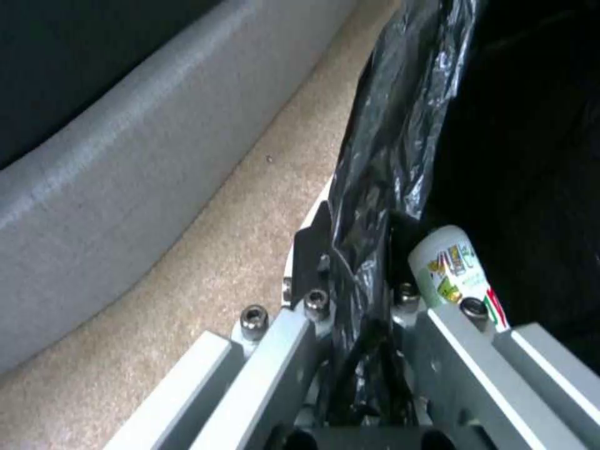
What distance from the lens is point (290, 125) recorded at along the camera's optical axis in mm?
523

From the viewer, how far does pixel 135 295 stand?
42.1 centimetres

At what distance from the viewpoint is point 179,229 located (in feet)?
1.463

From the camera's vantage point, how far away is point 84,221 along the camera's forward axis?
32.9cm

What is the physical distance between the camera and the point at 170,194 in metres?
0.406

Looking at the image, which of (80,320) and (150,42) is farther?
(80,320)

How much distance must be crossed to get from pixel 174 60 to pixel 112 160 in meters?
0.107

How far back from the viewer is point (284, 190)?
47.2cm

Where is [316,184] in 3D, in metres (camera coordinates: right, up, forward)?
(0.028, 0.050, 0.470)

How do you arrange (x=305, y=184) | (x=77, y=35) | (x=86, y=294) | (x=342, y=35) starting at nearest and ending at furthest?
(x=77, y=35)
(x=86, y=294)
(x=305, y=184)
(x=342, y=35)

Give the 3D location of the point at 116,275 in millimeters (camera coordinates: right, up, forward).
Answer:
(-239, -48, 398)

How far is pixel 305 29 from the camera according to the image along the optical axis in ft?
1.641

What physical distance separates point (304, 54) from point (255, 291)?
12.55 inches

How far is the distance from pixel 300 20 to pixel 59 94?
0.340 metres

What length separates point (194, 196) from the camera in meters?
0.444

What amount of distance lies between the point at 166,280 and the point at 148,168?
0.417ft
